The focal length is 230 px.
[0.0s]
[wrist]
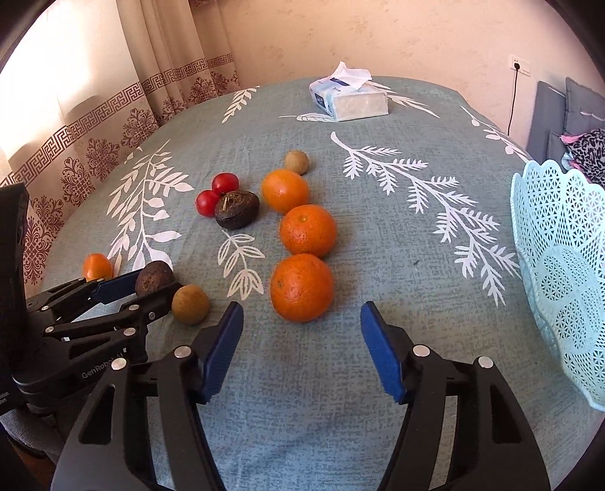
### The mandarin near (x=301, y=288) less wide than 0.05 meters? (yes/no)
Yes

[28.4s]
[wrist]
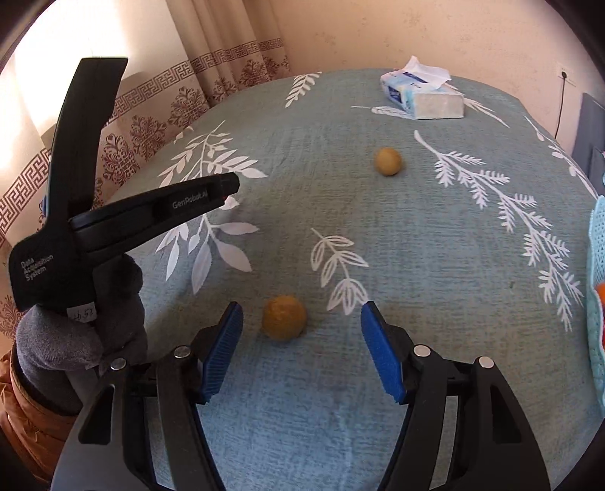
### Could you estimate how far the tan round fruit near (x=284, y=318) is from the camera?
~0.125 meters

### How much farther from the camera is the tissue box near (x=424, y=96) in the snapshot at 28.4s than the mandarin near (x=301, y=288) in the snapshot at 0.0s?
0.112 meters

